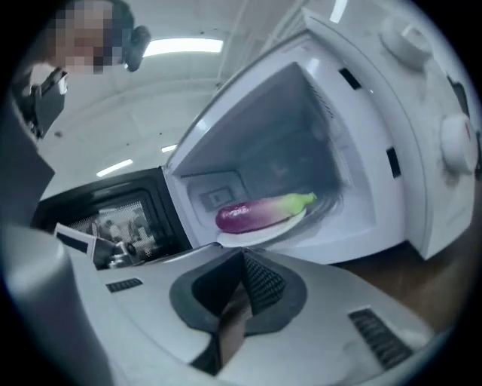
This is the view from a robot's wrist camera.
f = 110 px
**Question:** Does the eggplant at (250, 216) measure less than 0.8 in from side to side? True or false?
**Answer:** False

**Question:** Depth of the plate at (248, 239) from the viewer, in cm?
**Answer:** About 14.6 cm from the camera.

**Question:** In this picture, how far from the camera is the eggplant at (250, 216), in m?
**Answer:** It's about 0.153 m away.

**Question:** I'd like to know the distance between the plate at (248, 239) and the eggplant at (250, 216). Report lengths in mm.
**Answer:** Roughly 31 mm.

